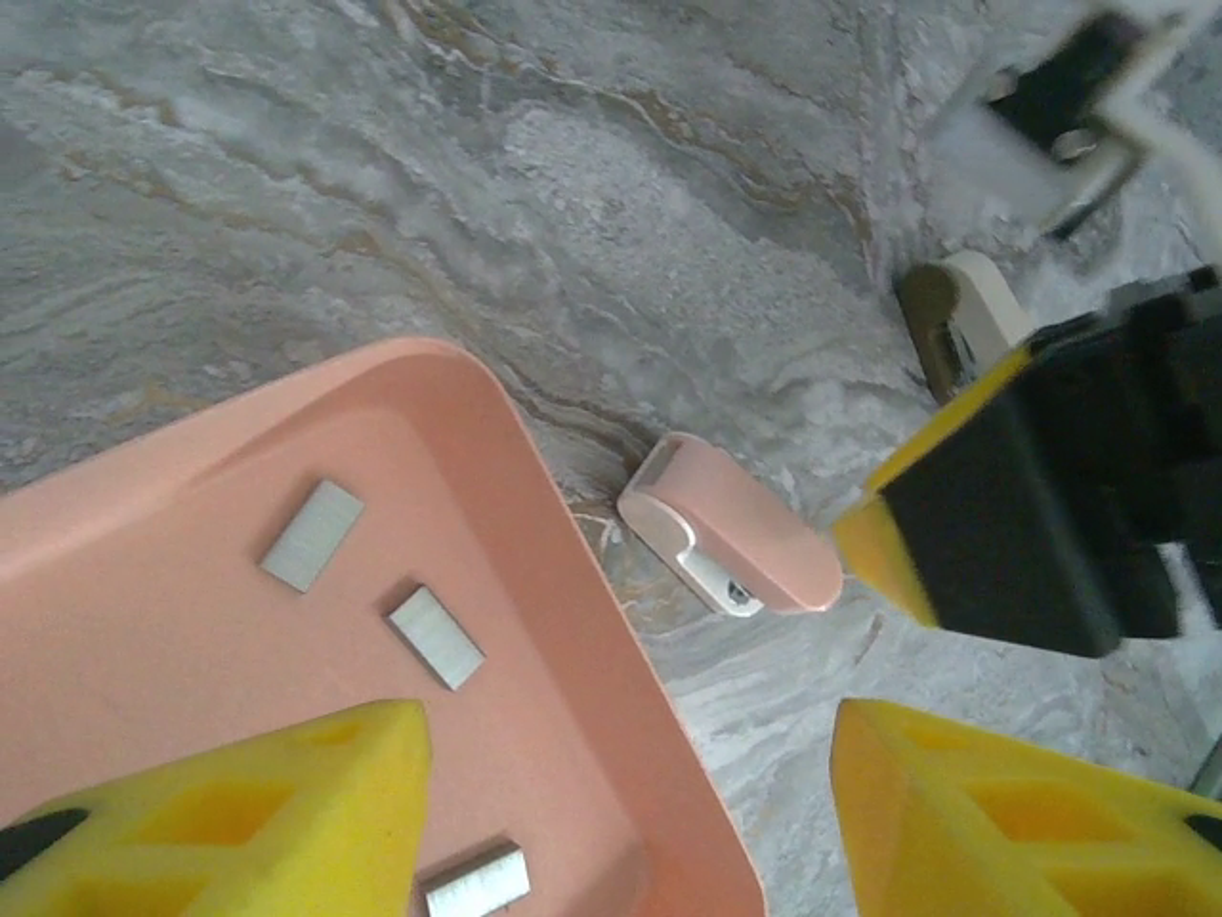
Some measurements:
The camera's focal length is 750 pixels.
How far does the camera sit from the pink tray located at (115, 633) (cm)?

15.9 cm.

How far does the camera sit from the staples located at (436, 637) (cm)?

19.1 cm.

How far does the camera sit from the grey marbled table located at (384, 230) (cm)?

20.3 cm.

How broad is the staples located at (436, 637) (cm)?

1.2 cm.

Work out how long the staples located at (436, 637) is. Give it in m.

0.026 m.

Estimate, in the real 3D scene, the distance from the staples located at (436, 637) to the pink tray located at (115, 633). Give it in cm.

7.0 cm.

